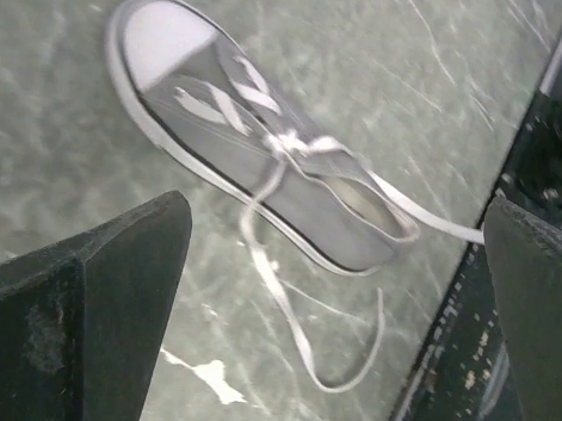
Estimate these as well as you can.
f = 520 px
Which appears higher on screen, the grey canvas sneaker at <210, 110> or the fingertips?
the grey canvas sneaker at <210, 110>

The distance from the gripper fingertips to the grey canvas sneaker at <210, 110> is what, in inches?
8.1 in

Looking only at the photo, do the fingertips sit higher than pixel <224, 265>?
yes

